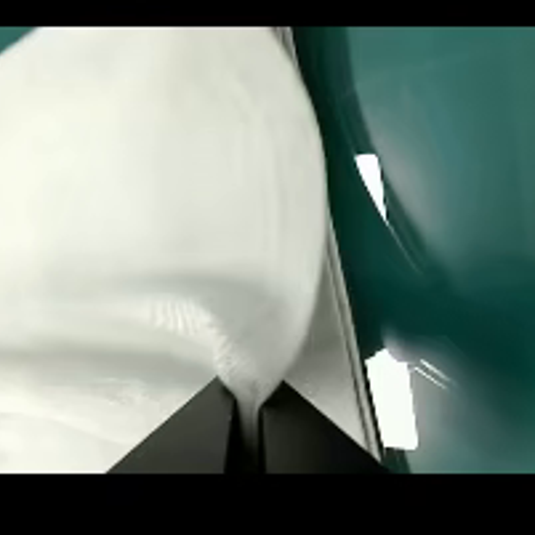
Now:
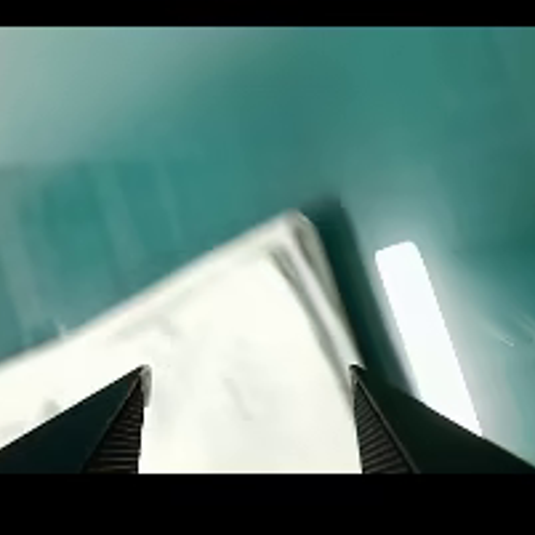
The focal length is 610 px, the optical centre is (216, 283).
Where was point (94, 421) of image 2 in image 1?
on the gripper
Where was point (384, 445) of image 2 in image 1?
on the gripper
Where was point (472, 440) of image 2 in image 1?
on the gripper
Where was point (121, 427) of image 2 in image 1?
on the gripper
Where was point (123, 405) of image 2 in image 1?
on the gripper
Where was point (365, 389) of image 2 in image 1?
on the gripper
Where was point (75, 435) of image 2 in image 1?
on the gripper
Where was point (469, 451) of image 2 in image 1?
on the gripper
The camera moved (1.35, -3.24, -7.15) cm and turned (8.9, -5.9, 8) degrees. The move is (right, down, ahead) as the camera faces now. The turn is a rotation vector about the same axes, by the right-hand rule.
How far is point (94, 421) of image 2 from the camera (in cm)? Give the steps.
Same point in image 1: it moves with the camera, so can't triangulate
Depth by eye ≈ 15.2 cm
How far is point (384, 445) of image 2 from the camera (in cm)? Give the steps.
Same point in image 1: it moves with the camera, so can't triangulate
Depth by eye ≈ 16.0 cm
